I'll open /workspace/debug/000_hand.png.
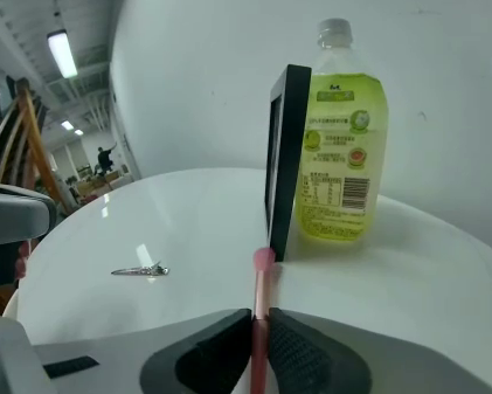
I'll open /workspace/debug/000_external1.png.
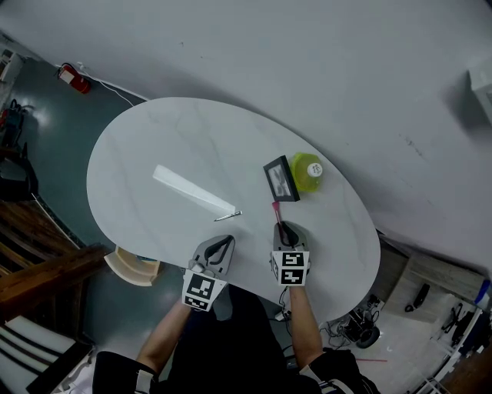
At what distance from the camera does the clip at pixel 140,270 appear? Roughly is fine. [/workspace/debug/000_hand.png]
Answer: 180 millimetres.
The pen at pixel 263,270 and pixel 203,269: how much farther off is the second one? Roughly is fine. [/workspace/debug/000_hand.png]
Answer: 36 millimetres.
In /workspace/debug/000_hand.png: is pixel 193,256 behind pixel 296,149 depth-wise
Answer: Yes.
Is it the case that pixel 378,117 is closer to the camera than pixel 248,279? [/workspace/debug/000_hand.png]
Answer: Yes.
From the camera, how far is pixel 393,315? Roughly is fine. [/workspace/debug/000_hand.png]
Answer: 84 millimetres.
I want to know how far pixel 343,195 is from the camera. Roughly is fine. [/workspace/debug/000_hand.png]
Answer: 132 millimetres.
